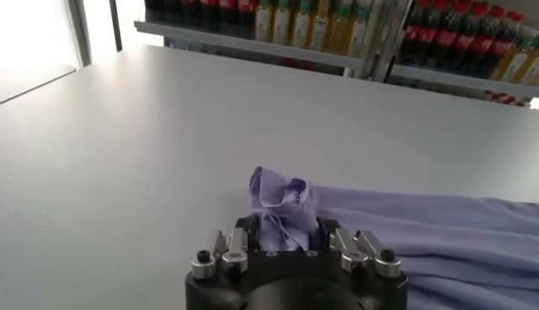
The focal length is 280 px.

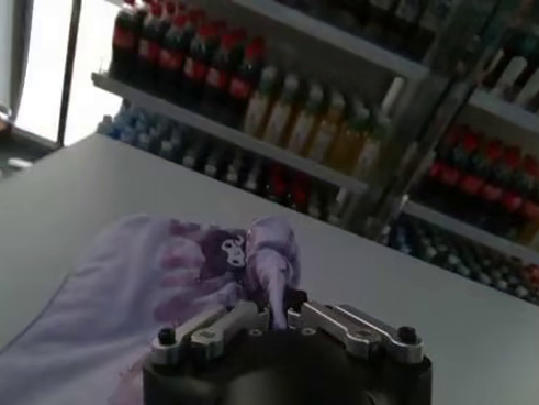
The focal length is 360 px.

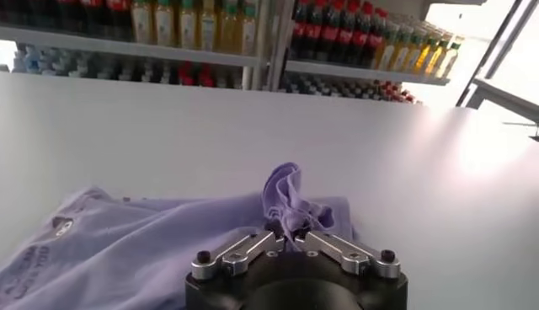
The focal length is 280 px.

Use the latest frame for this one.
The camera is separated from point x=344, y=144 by 482 millimeters.
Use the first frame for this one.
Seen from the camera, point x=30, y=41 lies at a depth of 1708 millimeters.
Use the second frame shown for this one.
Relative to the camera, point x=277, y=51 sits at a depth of 1256 millimeters.
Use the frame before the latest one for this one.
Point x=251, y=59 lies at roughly 1018 millimeters from the camera.
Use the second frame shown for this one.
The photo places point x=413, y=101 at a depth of 1022 millimeters.
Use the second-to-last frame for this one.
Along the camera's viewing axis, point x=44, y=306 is 296 millimeters out.
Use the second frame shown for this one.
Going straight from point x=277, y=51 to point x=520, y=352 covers 1093 millimeters.
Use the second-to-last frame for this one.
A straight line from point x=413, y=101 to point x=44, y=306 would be 1007 millimeters long.
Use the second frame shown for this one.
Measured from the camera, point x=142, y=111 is 1269 millimeters away.
